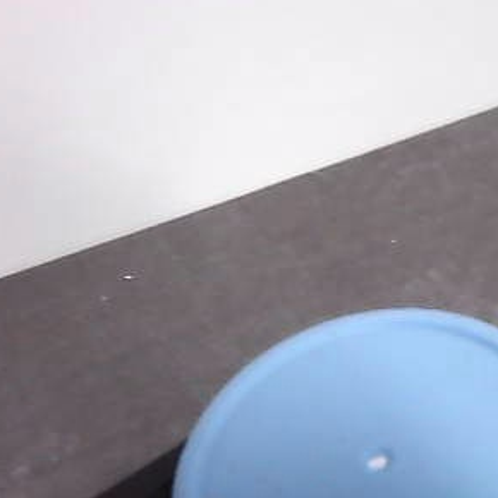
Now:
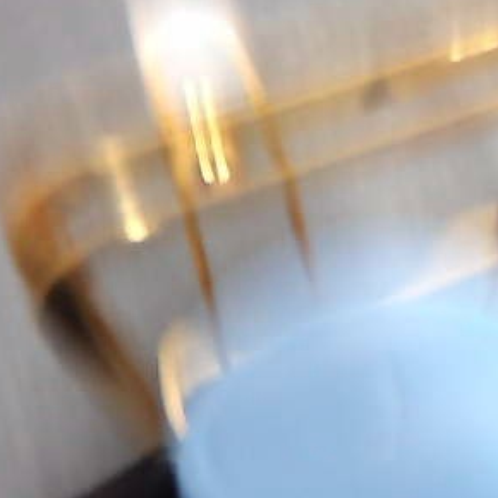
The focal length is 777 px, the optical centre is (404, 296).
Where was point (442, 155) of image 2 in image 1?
hidden
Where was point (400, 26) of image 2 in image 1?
hidden
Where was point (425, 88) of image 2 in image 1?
hidden
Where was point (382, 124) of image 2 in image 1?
hidden
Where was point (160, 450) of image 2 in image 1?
on the gripper
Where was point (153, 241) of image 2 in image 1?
out of view
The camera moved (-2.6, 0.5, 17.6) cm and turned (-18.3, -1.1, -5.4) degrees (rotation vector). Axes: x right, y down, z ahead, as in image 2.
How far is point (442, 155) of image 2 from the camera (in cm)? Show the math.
Same point in image 1: hidden, so can't triangulate
Depth: about 32.0 cm
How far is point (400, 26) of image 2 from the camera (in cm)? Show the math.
Same point in image 1: hidden, so can't triangulate
Depth: about 35.8 cm
